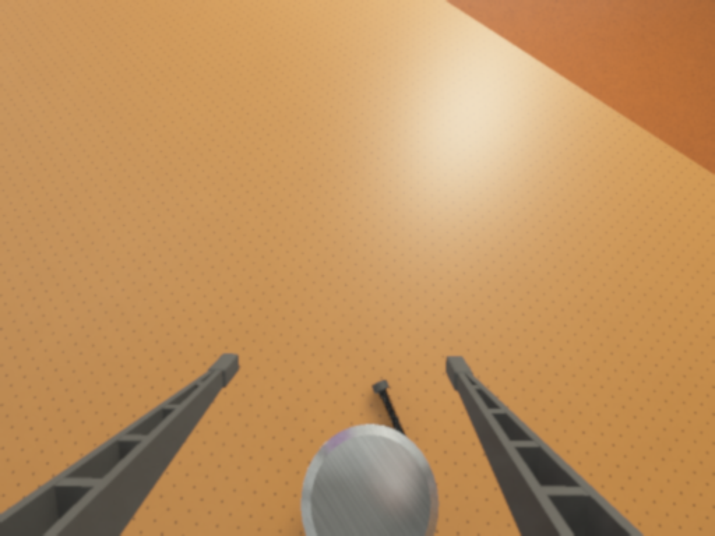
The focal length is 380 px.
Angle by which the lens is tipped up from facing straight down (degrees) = 26
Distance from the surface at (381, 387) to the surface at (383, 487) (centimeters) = 13.4
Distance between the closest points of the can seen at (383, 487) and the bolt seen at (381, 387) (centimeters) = 0.8
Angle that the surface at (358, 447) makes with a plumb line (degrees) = 90
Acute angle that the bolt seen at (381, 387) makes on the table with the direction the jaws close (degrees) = 66
